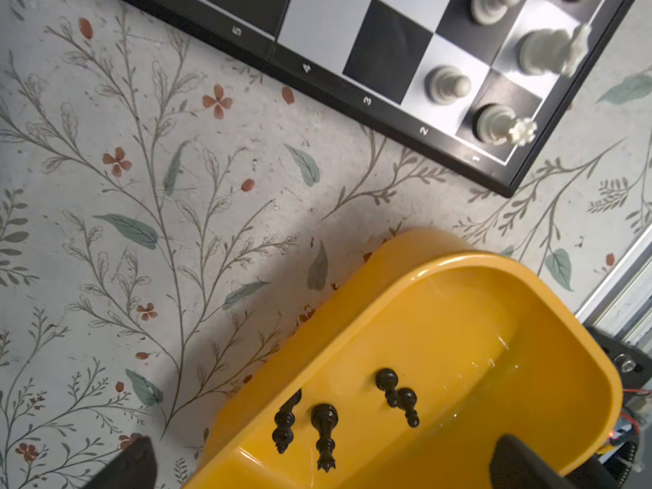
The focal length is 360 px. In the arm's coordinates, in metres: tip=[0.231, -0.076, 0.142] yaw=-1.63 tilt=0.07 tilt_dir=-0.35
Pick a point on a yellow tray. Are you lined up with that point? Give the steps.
Yellow tray: pixel (420, 485)
Where the gripper would land: (314, 247)
Error right in the picture ≈ 0.075 m
Error up in the picture ≈ -0.165 m
Picture right, in the arm's axes = (cos(yaw), sin(yaw)) = (cos(-1.63), sin(-1.63)) = (-0.059, -0.998)
Picture up, in the arm's axes = (-sin(yaw), cos(yaw)) = (0.998, -0.059)
Move = error right × picture right + error up × picture up = 0.075 × (-0.059, -0.998) + (-0.165) × (0.998, -0.059) = (-0.169, -0.065) m
Goal = tip + move = (0.231, -0.076) + (-0.169, -0.065) = (0.062, -0.141) m
Distance to move = √((-0.169)² + (-0.065)²) = 0.181 m
Lined up (within 0.02 m)? 0.181 ≥ 0.02, so no
